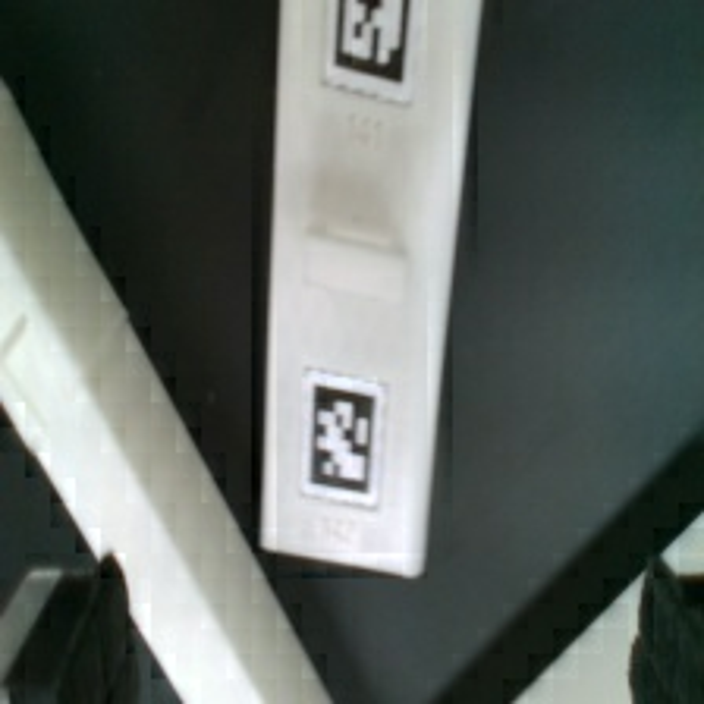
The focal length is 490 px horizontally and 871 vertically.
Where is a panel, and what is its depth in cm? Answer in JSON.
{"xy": [372, 268], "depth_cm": 13.1}
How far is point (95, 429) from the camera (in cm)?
14.0
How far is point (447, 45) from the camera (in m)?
0.138
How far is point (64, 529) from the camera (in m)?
0.178
